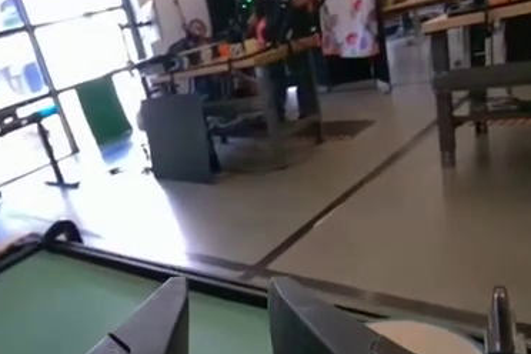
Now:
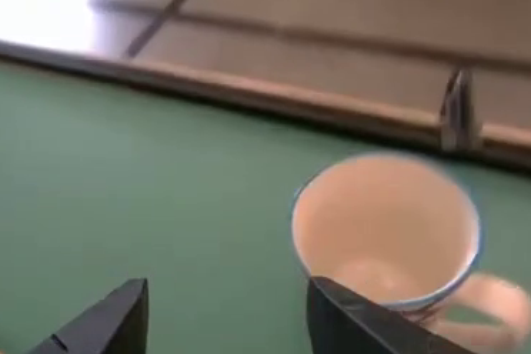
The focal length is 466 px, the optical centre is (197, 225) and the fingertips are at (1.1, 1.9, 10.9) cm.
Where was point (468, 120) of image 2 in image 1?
[507, 325]
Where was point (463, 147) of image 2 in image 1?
[506, 351]
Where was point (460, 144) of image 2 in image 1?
[503, 348]
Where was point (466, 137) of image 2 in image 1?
[507, 341]
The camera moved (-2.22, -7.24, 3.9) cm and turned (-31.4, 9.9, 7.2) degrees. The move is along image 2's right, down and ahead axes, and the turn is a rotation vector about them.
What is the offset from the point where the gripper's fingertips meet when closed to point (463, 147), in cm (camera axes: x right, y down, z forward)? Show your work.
In image 1: (506, 351)
Lens distortion: small
Without the rotation = (506, 351) rotated by (31.4, -9.9, -7.2) degrees = (403, 56)
Disparity in y = 56 - 147 = -91 px
Pixels from centre = 56 - 225 = -169 px
Depth = (focal length * move down - pixels from centre * move ahead) / disparity = (466 * (-7.24) - (-169) * 3.9) / (-91) = (-3373.84 - (-659.1)) / (-91) = -2714.74 / (-91) = 29.8 cm
Right of the camera ≈ 17.2 cm
Down from the camera ≈ -5.0 cm
Offset = (right, down, depth) - fingertips = (17.2, -5.0, 29.8) - (1.1, 1.9, 10.9) = (16.1, -6.9, 18.9) cm
Between the fingers? no
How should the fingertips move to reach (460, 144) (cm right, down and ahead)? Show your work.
In image 1: (503, 348)
Lens distortion: small
Without the rotation = (503, 348) rotated by (31.4, -9.9, -7.2) degrees = (401, 54)
Disparity in y = 54 - 144 = -90 px
Pixels from centre = 54 - 225 = -171 px
Depth = (focal length * move down - pixels from centre * move ahead) / disparity = (466 * (-7.24) - (-171) * 3.9) / (-90) = (-3373.84 - (-666.9)) / (-90) = -2706.94 / (-90) = 30.1 cm
Right of the camera ≈ 17.2 cm
Down from the camera ≈ -5.2 cm
Offset = (right, down, depth) - fingertips = (17.2, -5.2, 30.1) - (1.1, 1.9, 10.9) = (16.1, -7.1, 19.2) cm
Between the fingers? no
